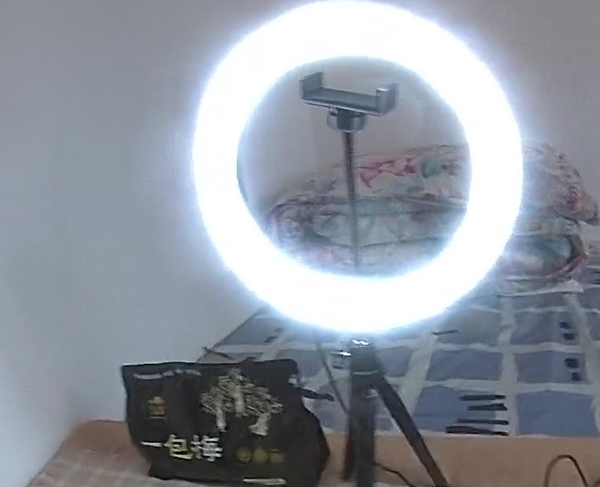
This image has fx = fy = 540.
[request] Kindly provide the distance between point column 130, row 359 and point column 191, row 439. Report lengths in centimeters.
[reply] 34.7 centimeters.
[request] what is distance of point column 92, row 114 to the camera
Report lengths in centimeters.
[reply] 84.7 centimeters.
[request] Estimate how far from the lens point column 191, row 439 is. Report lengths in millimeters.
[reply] 588 millimeters.
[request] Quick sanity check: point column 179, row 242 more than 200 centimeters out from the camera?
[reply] No.
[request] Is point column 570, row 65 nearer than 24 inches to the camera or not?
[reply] No.
